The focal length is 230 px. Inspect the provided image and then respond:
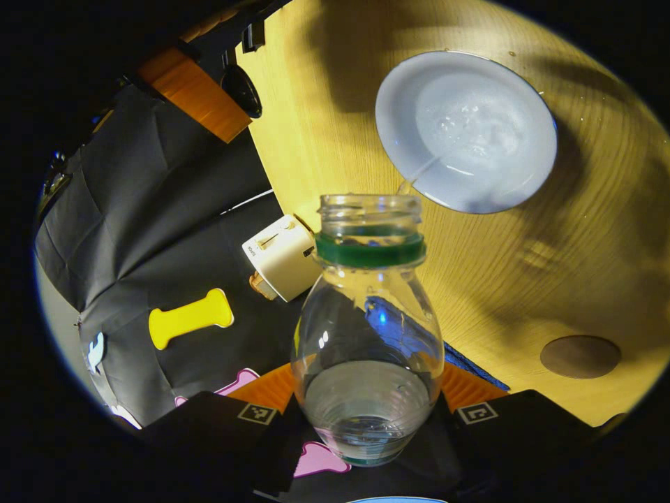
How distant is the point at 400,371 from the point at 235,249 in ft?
1.938

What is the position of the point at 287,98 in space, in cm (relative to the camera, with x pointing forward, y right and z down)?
(23.2, -7.5, -23.3)

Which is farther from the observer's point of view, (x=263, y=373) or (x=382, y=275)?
(x=263, y=373)

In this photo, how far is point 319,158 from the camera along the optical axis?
0.927ft

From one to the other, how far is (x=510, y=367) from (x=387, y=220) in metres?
0.357

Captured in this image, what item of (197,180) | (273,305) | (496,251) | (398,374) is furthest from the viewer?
(197,180)

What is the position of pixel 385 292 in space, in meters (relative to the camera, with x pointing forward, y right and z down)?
(0.076, 0.018, 0.016)

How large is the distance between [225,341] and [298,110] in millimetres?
551

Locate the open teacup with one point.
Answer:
[465, 131]

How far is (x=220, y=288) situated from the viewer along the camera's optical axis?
0.522 m

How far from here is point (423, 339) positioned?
7.6 cm

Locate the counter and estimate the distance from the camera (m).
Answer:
(549, 265), 0.107 m

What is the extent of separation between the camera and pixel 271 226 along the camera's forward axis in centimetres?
48.9

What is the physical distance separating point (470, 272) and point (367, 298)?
17.9cm

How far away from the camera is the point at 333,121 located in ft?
0.667

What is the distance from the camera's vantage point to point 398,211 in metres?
0.074

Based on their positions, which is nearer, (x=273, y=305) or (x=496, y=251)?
(x=496, y=251)

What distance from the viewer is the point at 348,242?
0.247 feet

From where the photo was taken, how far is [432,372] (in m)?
0.075

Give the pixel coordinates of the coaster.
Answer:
(580,356)
